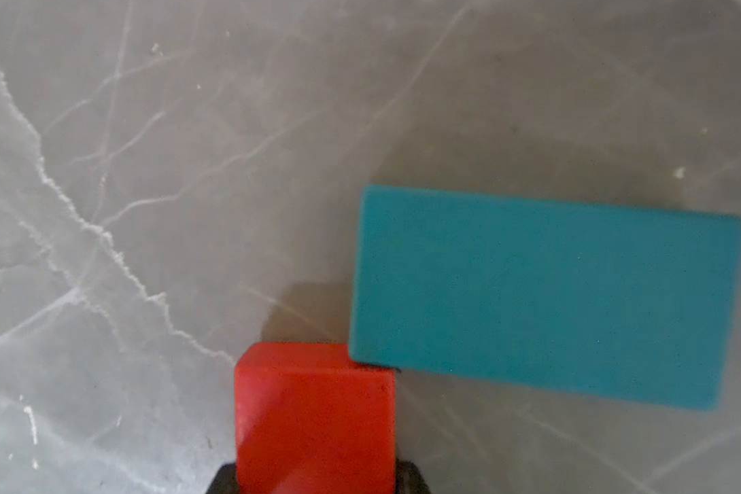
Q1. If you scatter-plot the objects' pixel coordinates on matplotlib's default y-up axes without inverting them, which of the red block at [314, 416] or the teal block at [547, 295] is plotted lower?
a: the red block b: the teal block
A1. b

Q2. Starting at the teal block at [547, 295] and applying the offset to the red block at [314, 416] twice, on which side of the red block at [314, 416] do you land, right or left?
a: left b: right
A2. a

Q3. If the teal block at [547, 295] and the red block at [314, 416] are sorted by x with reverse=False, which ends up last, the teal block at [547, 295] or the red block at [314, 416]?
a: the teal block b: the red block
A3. a

